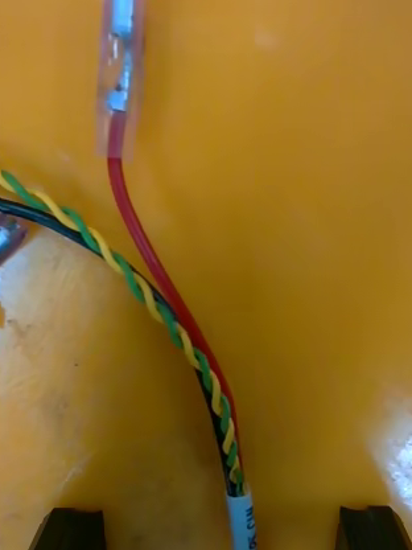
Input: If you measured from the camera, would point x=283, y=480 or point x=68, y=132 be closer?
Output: point x=68, y=132
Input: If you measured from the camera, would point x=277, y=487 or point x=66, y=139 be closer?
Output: point x=66, y=139
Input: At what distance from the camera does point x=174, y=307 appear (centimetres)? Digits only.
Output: 9
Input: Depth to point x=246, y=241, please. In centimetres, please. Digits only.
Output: 8
